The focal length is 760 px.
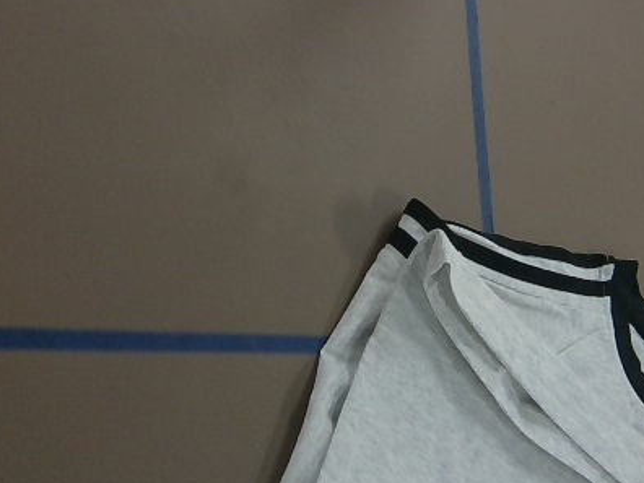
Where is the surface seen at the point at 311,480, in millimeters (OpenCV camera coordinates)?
(-5, 128, 412)

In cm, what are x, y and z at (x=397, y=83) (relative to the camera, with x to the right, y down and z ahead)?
(5.0, -10.4, 49.0)

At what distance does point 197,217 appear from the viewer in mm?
405

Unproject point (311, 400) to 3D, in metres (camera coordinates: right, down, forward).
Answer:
(-0.005, 0.087, 0.420)

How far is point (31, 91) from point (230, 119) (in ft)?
0.334

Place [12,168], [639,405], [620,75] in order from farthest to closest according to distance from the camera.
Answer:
[620,75] → [639,405] → [12,168]

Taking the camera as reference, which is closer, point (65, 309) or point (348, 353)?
point (65, 309)

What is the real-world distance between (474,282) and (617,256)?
15.7cm

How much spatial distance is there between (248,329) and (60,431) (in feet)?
0.336

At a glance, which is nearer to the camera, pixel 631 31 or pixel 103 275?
pixel 103 275

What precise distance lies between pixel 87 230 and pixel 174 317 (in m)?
0.061

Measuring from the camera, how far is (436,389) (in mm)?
461

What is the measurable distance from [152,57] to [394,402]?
236mm

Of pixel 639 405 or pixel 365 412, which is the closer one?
pixel 365 412

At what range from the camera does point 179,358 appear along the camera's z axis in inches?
15.27

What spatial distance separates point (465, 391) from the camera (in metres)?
0.471

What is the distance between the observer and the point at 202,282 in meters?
0.401

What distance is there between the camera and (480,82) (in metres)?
0.531

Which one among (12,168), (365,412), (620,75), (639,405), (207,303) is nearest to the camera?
(12,168)

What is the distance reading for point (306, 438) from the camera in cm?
41.4

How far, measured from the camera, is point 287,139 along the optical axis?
17.35 inches

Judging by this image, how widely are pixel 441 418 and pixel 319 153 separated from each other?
0.577 feet

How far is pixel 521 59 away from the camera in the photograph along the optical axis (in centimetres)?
55.6
